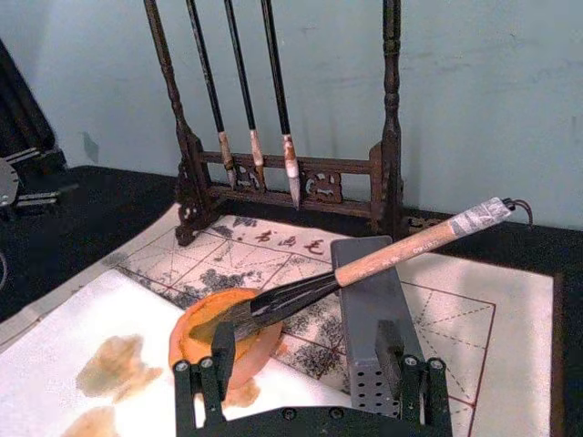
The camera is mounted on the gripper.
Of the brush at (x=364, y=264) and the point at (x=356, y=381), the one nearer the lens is the point at (x=356, y=381).
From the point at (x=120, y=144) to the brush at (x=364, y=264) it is sixty-nine centimetres.
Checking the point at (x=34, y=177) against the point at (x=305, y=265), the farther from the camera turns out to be the point at (x=34, y=177).
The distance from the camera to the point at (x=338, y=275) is twenty-five centimetres.
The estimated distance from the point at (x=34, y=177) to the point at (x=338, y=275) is ninety-three centimetres.
